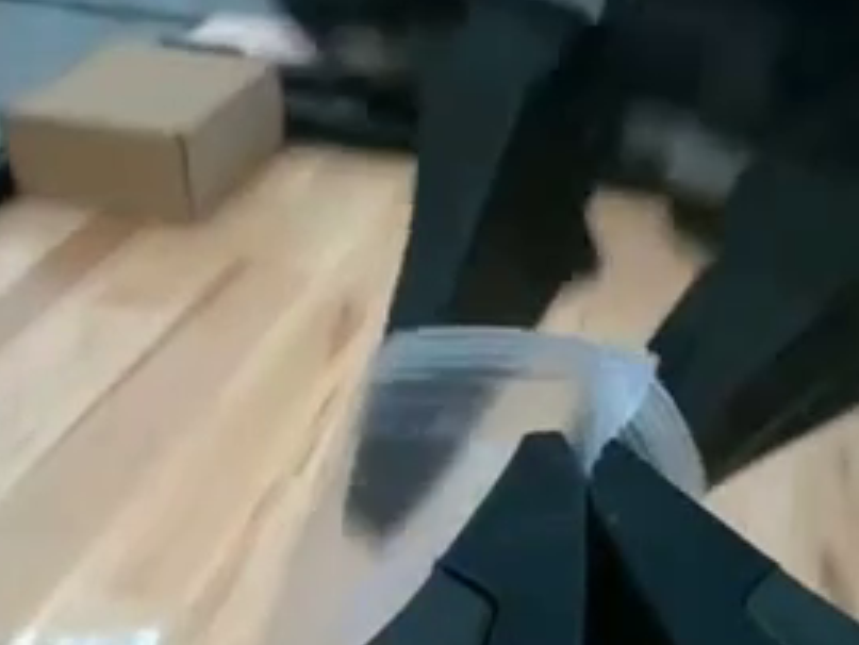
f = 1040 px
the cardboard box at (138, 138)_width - 13.9 cm
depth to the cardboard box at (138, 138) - 50.2 cm
